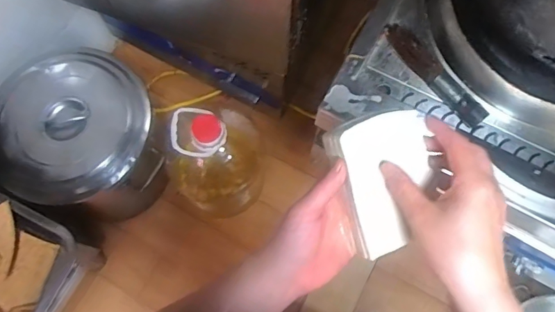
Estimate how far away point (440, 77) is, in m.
0.832
